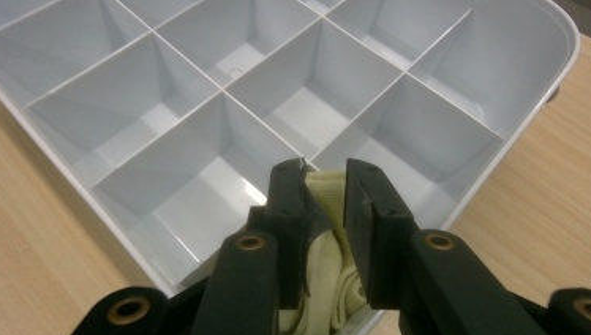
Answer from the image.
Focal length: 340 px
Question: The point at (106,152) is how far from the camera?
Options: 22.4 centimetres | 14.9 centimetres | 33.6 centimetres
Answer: 22.4 centimetres

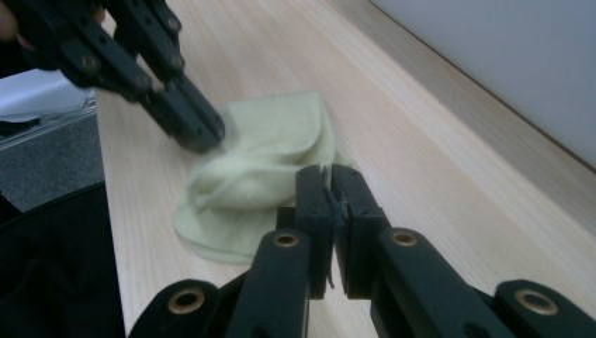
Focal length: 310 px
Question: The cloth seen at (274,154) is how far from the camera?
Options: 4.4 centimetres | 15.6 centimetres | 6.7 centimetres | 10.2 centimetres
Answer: 15.6 centimetres

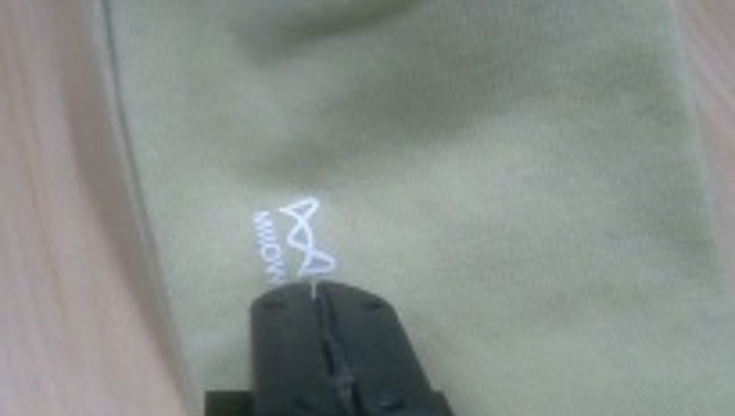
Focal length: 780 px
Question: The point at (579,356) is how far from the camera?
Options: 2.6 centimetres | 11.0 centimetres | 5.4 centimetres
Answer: 11.0 centimetres

